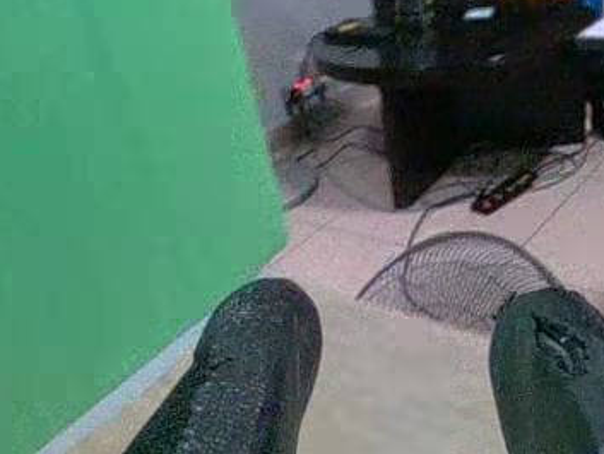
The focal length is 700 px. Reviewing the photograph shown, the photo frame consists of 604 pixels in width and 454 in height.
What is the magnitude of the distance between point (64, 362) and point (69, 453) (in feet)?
0.133

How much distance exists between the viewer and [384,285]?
77.3 centimetres

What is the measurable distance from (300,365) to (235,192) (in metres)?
0.305

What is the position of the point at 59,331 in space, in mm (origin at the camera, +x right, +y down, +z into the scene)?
(-108, 47, 314)

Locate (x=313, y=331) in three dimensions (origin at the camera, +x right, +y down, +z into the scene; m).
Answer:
(0.002, 0.014, 0.094)

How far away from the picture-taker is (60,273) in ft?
1.018

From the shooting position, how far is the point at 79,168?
1.019 ft

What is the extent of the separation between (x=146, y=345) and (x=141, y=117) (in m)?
0.113

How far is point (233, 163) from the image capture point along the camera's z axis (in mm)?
379

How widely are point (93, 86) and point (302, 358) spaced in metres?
0.255

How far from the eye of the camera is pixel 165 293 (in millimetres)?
358

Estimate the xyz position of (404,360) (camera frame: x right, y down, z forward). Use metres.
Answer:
(0.047, 0.063, 0.319)

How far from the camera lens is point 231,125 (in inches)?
14.73

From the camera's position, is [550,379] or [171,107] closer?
[550,379]

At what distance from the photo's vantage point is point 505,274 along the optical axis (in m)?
0.810

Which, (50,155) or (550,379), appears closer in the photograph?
(550,379)

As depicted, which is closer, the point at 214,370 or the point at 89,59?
the point at 214,370

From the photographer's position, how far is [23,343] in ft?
0.989

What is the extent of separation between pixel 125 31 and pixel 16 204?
90 millimetres

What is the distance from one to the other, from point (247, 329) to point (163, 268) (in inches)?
11.07

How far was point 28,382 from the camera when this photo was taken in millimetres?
306
